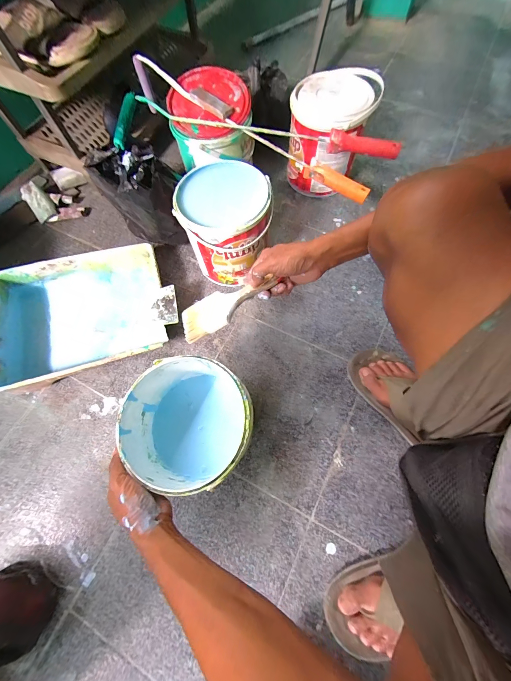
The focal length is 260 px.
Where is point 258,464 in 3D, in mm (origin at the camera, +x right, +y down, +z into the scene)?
(6, 237, 500)

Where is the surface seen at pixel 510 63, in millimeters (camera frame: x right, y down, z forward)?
(871, -944, 890)

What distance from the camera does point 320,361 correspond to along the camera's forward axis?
1.859 feet

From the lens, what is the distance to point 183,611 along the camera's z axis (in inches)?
8.91

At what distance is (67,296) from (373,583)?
0.837 metres

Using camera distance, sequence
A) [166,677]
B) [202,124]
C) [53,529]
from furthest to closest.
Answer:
[202,124] > [53,529] > [166,677]

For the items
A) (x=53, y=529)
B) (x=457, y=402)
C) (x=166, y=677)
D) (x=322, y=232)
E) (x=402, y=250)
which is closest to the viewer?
(x=402, y=250)

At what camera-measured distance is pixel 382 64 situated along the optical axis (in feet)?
3.283

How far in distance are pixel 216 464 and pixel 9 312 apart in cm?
59.9

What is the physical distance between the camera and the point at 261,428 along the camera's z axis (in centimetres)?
52.2

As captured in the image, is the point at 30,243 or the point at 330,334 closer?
the point at 330,334

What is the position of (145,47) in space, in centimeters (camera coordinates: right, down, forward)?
(-37.9, -100.9, 89.7)

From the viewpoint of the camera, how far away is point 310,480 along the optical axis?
0.486m

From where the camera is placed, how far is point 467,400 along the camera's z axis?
0.275 m

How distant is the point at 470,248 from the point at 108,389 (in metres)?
0.634

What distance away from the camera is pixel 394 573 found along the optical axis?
311mm

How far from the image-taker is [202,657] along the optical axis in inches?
7.91

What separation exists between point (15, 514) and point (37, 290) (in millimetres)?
494

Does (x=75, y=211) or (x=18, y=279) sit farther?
(x=75, y=211)

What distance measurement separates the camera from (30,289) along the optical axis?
0.653 metres

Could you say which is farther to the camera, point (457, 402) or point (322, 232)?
point (322, 232)

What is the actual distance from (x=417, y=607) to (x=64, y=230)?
1.018 meters

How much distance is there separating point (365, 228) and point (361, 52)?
4.059 feet
